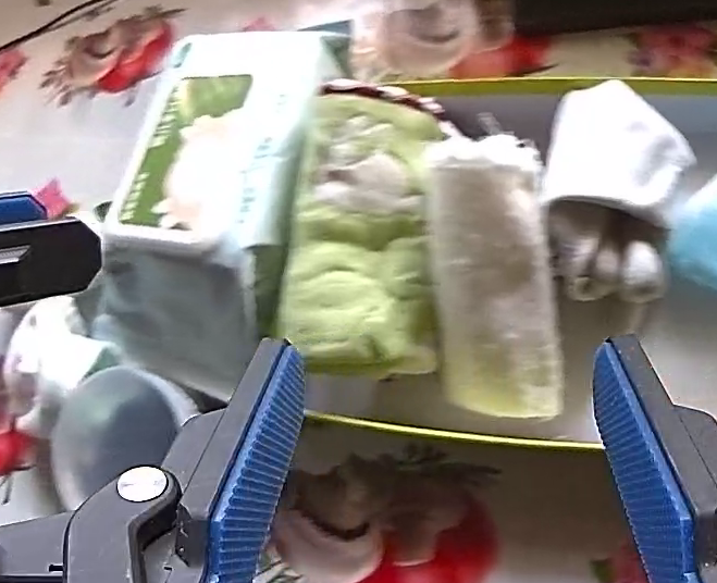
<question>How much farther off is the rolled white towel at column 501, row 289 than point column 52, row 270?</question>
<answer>3.1 inches</answer>
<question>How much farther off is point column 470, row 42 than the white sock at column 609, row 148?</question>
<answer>4.3 inches</answer>
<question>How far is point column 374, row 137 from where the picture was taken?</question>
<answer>9.9 inches</answer>
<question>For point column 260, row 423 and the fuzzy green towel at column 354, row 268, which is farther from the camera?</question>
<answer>the fuzzy green towel at column 354, row 268</answer>
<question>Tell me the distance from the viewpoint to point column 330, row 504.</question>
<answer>11.0 inches</answer>
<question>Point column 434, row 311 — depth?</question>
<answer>10.1 inches</answer>
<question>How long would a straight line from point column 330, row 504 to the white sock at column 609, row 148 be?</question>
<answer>7.2 inches</answer>
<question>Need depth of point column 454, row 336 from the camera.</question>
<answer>9.8 inches</answer>
